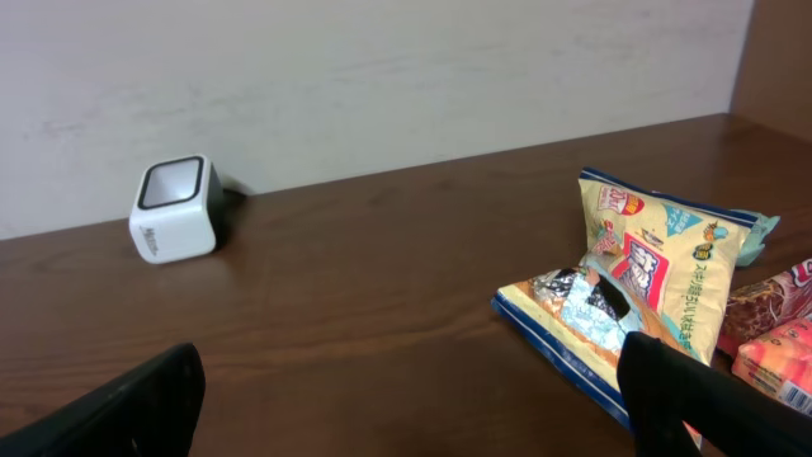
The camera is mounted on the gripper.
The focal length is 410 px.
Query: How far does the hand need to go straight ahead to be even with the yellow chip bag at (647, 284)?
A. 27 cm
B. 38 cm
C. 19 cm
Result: C
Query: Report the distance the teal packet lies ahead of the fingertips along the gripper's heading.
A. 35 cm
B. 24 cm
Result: B
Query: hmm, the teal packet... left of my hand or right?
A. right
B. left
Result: A
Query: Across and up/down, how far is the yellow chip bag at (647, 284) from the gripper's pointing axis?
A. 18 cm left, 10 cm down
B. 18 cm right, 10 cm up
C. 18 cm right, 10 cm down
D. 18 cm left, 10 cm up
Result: C
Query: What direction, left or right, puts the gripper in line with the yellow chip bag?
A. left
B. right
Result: B
